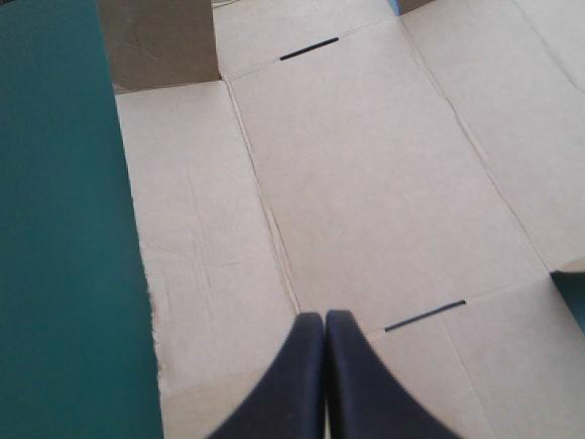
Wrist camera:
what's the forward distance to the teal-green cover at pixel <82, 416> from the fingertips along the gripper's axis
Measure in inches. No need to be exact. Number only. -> 7
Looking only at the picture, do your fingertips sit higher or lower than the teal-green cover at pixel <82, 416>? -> higher
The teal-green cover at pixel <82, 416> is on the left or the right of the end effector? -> left
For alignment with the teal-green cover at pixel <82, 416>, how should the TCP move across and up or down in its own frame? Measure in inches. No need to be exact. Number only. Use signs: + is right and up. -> -7, -7
